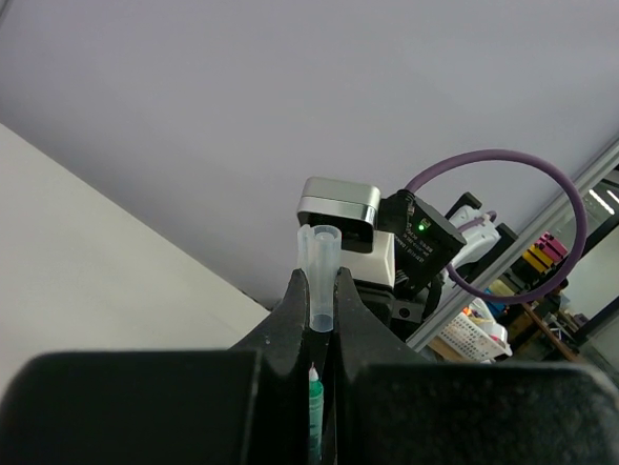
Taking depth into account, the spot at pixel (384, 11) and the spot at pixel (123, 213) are 58.2 cm apart.
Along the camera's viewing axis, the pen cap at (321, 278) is 13.4 cm out.
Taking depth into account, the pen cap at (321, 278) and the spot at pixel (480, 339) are 109.6 cm apart.
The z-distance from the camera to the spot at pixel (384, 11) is 68.9 cm.
